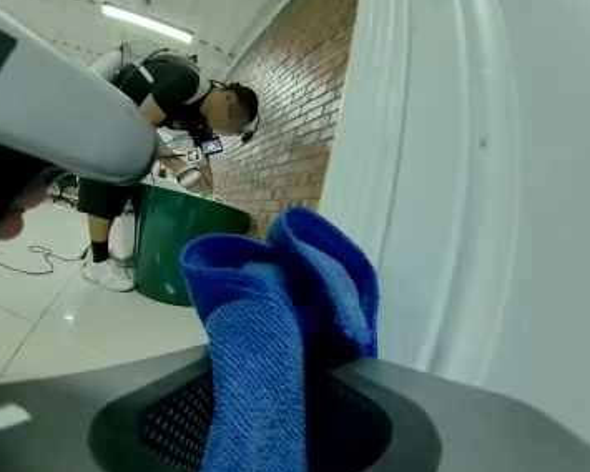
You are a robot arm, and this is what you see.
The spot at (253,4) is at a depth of 1.956 meters.
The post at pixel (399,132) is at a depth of 0.111 meters.
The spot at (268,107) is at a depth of 1.486 meters.
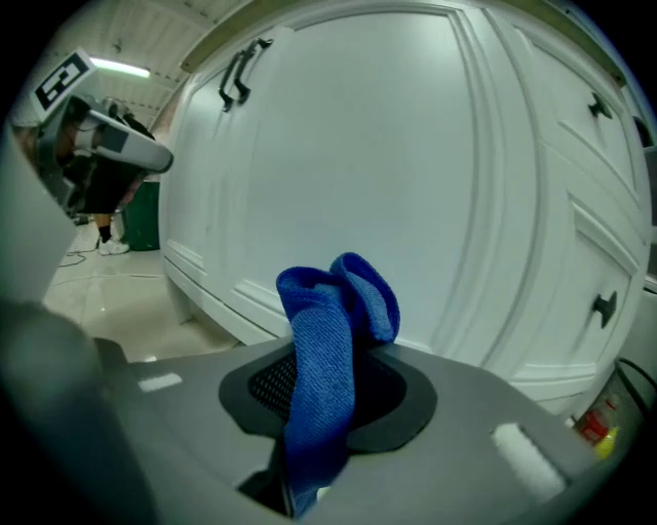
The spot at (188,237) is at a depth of 0.217 meters.
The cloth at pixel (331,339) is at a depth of 0.082 meters.
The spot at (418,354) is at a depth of 0.070 meters.
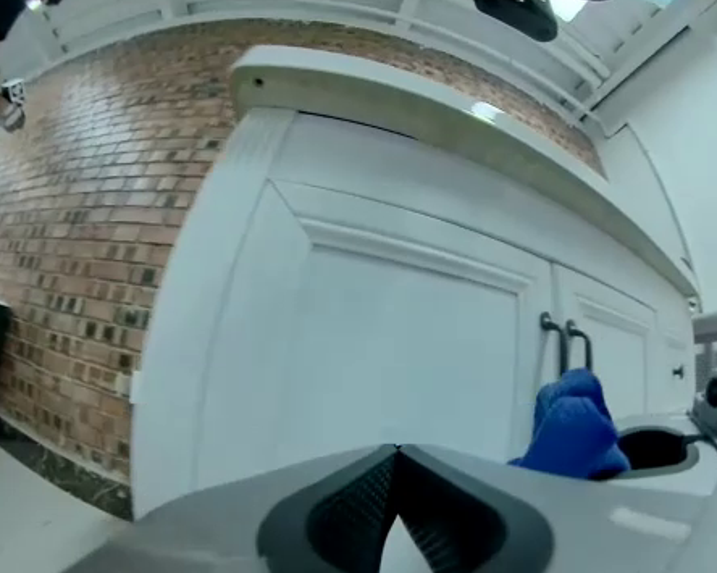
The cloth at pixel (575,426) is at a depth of 0.074 meters.
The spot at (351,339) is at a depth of 0.168 meters.
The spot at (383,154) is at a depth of 0.220 meters.
